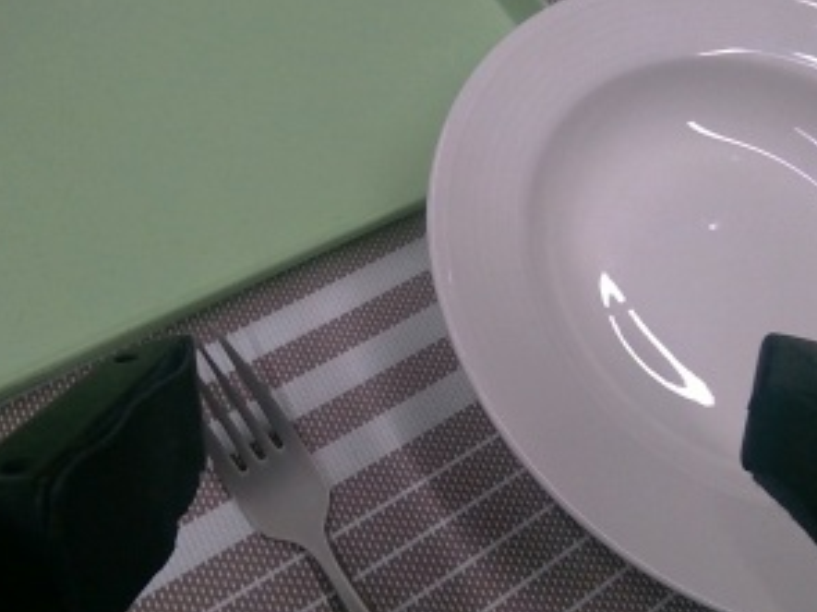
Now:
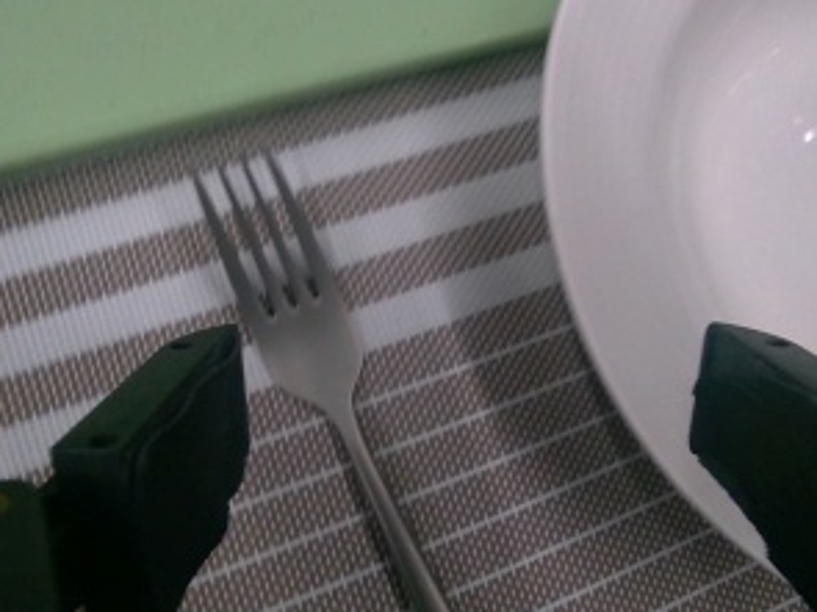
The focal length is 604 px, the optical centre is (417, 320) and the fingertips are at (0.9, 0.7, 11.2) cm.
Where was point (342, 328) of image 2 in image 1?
[307, 468]
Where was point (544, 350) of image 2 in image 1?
[488, 454]
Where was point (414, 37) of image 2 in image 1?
[324, 223]
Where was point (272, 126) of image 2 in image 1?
[221, 315]
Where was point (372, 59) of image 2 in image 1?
[294, 246]
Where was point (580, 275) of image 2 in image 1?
[488, 381]
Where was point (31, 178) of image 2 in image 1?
[29, 394]
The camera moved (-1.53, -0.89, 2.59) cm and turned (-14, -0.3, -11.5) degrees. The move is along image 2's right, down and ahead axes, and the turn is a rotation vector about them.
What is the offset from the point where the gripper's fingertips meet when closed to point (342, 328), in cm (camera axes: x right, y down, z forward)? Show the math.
Match in image 1: (307, 468)
Lens distortion: small
With the camera's turn undone = (307, 468) rotated by (14, 0.3, 11.5) degrees = (301, 295)
Parallax in x = 301 − 342 = -41 px
Pixels from centre = 301 − 417 = -116 px
Depth = (focal length × move right − pixels from centre × move ahead) ÷ parallax = (604 × (-1.53) − (-116) × 2.59) ÷ (-41) = (-924.12 − (-300.44)) ÷ (-41) = -623.68 ÷ (-41) = 15.2 cm
Right of the camera = (x − centre x) × depth ÷ focal length = (342 − 417) × 15.2 ÷ 604 = -1.9 cm
Down from the camera = (y − centre y) × depth ÷ focal length = (328 − 320) × 15.2 ÷ 604 = 0.2 cm
Offset = (right, down, depth) − fingertips = (-1.9, 0.2, 15.2) − (0.9, 0.7, 11.2) = (-2.8, -0.5, 4.0) cm
If I closed now, would that point be between the fingertips? no
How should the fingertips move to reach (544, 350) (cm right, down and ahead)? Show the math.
Match in image 1: (488, 454)
Lens distortion: small
With the camera's turn undone = (488, 454) rotated by (14, 0.3, 11.5) degrees = (476, 317)
Parallax in x = 476 − 544 = -68 px
Pixels from centre = 476 − 417 = 59 px
Depth = (focal length × move right − pixels from centre × move ahead) ÷ parallax = (604 × (-1.53) − 59 × 2.59) ÷ (-68) = (-924.12 − 152.81) ÷ (-68) = -1076.93 ÷ (-68) = 15.8 cm
Right of the camera = (x − centre x) × depth ÷ focal length = (544 − 417) × 15.8 ÷ 604 = 3.3 cm
Down from the camera = (y − centre y) × depth ÷ focal length = (350 − 320) × 15.8 ÷ 604 = 0.8 cm
Offset = (right, down, depth) − fingertips = (3.3, 0.8, 15.8) − (0.9, 0.7, 11.2) = (2.4, 0.1, 4.6) cm
If I closed now, would that point be between the fingertips? no
